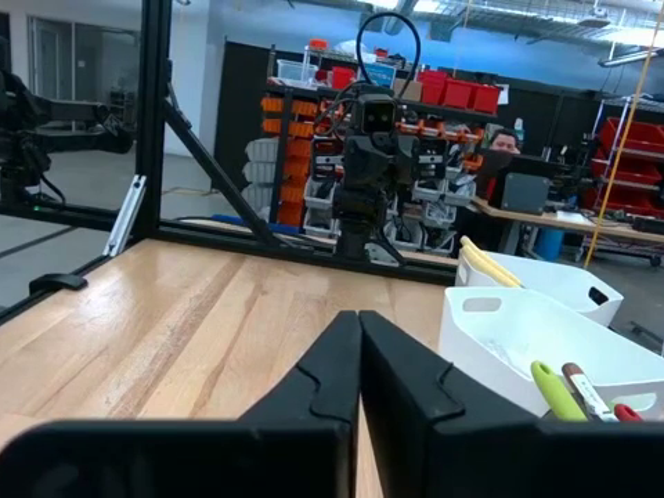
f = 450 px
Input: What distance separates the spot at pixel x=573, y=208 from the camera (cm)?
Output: ~249.3cm
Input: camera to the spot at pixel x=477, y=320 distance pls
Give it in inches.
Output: ~21.0in
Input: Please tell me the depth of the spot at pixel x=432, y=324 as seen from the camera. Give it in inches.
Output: ~24.0in
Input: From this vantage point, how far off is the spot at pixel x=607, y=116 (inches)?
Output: ~166.3in
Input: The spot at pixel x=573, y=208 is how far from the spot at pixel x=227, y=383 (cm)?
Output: ~254.2cm
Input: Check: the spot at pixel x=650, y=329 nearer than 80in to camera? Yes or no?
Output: no
